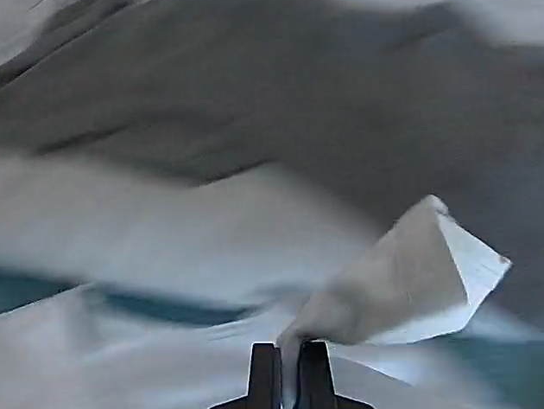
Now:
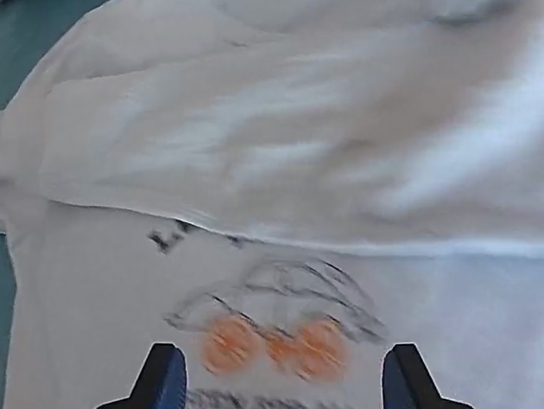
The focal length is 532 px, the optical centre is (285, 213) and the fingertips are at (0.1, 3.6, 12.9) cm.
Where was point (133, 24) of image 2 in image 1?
[15, 354]
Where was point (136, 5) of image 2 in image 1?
[22, 336]
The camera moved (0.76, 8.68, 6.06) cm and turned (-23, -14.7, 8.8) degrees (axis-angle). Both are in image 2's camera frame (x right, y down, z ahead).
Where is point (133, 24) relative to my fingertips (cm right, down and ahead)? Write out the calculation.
Same point in image 1: (15, 354)
Lens distortion: too large to triangulate
Estimated depth ≈ 27.8 cm
Right of the camera ≈ -8.6 cm
Down from the camera ≈ -10.6 cm
Offset = (right, down, depth) − fingertips = (-8.6, -10.6, 27.8) − (0.1, 3.6, 12.9) = (-8.7, -14.2, 14.9) cm
Between the fingers? no
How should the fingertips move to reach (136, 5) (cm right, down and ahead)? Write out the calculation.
Same point in image 1: (22, 336)
Lens distortion: too large to triangulate
Estimated depth ≈ 27.7 cm
Right of the camera ≈ -8.4 cm
Down from the camera ≈ -11.8 cm
Offset = (right, down, depth) − fingertips = (-8.4, -11.8, 27.7) − (0.1, 3.6, 12.9) = (-8.5, -15.4, 14.8) cm
Between the fingers? no
